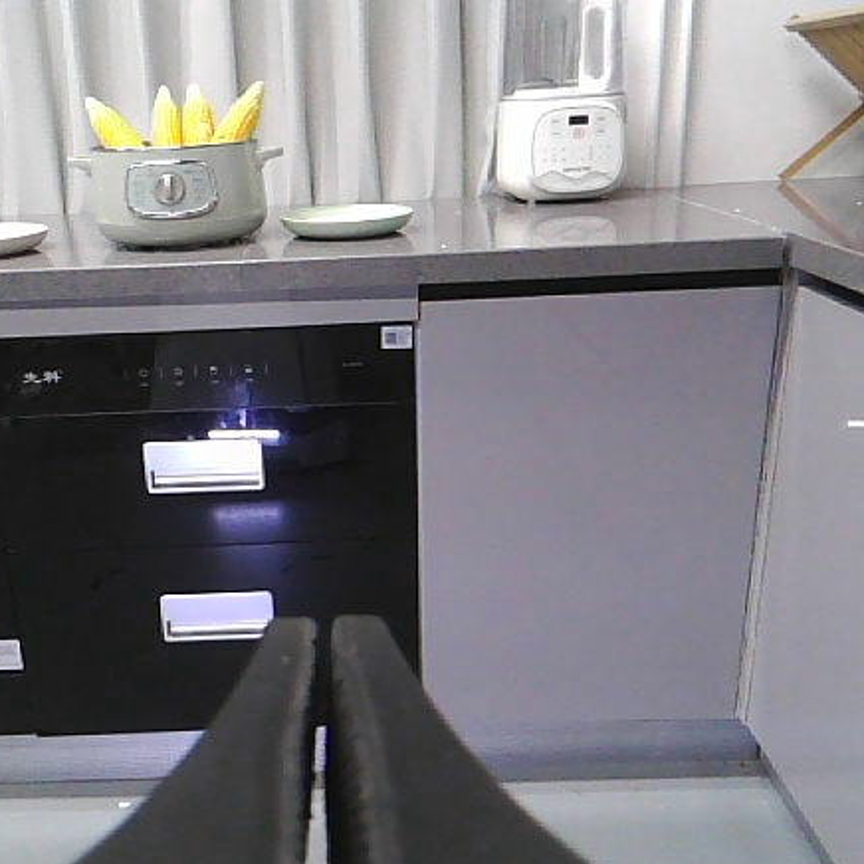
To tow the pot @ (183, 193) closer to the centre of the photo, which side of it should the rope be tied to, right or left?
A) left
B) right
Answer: B
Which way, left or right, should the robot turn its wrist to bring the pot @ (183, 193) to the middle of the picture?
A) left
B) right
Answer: A
